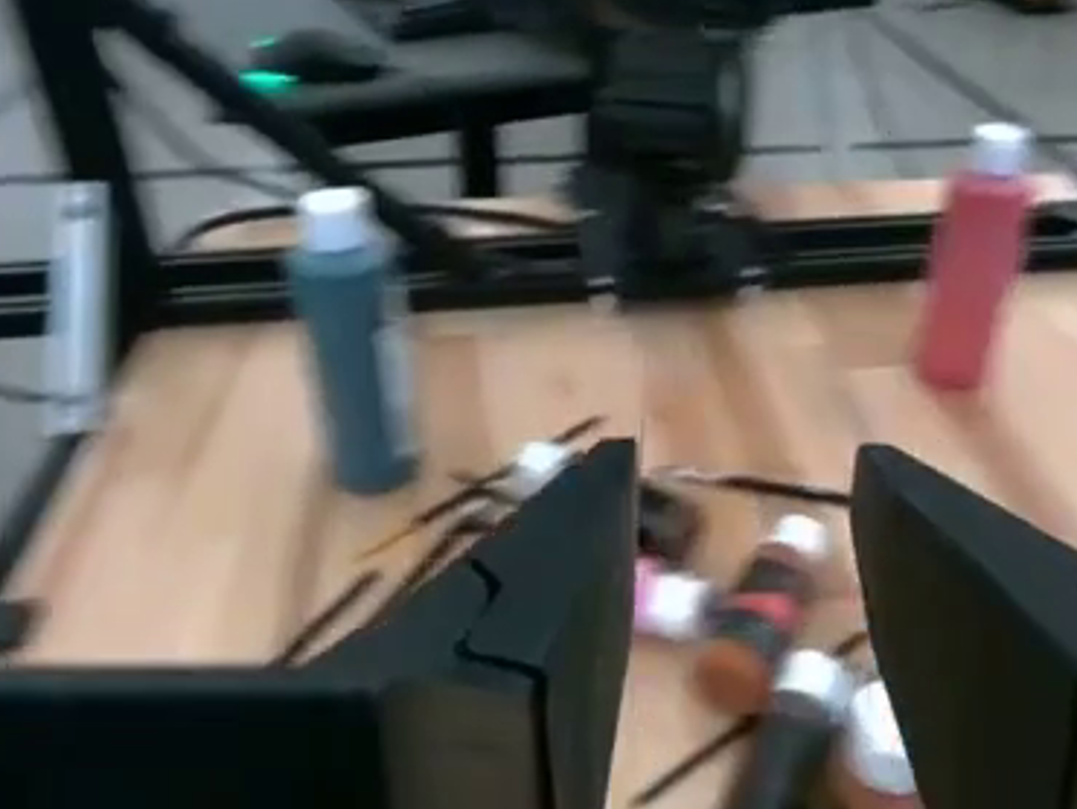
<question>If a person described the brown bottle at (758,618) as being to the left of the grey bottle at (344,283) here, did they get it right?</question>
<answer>No</answer>
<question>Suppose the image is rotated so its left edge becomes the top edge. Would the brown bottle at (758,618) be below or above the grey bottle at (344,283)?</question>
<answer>Below</answer>
